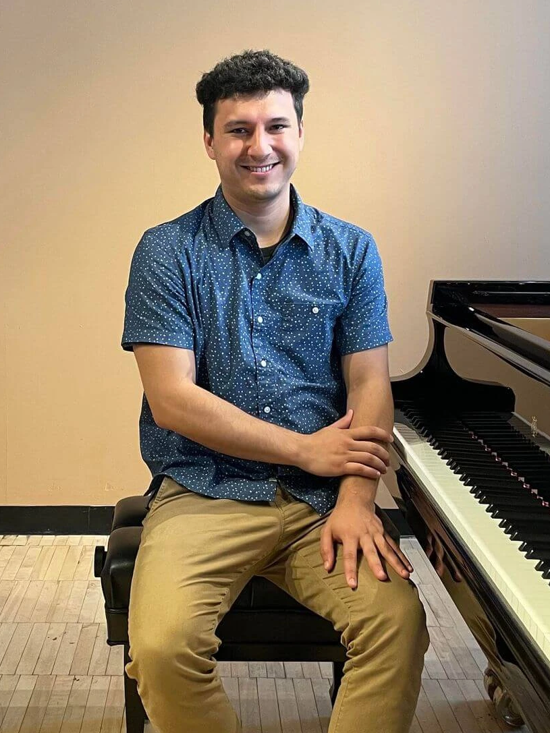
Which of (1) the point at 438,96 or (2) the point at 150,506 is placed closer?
(2) the point at 150,506

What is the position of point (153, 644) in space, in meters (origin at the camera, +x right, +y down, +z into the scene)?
(-0.20, 0.45, 1.81)

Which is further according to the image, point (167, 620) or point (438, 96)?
point (438, 96)

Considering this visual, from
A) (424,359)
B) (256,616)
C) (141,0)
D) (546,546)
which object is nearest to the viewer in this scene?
(546,546)

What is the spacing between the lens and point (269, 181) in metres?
2.06

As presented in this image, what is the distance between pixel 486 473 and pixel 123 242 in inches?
75.8

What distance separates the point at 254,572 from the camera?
2.03 m

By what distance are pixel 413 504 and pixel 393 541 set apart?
16cm

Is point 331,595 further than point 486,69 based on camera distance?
No

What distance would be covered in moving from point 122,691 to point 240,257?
1.19 meters

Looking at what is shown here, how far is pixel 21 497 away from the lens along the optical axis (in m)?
3.77

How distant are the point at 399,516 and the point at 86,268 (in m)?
1.36

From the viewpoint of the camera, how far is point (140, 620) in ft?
6.07

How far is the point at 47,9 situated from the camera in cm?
347

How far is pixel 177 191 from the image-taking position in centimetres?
360

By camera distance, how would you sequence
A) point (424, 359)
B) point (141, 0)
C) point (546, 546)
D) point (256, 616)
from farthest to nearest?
point (141, 0) > point (424, 359) > point (256, 616) > point (546, 546)

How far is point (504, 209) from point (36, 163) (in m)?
1.54

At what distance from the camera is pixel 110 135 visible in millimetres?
3551

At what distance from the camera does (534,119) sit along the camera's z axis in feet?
11.8

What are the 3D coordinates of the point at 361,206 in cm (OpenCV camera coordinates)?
(28, -53, 365)

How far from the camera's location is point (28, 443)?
147 inches

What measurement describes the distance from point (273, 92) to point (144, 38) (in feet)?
5.27

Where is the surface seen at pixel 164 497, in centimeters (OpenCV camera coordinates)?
(-21, 25, 212)
